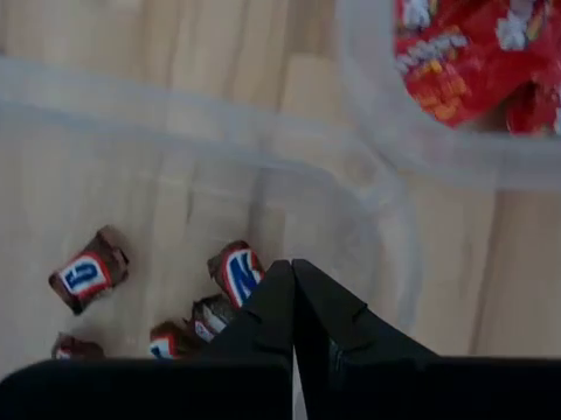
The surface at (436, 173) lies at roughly 23.5 cm from the camera.
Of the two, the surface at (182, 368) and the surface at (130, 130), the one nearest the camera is the surface at (182, 368).
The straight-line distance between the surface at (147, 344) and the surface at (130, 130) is 13.8 cm.
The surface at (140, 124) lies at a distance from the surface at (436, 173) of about 18.4 cm.
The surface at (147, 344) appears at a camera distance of 23.7 cm.
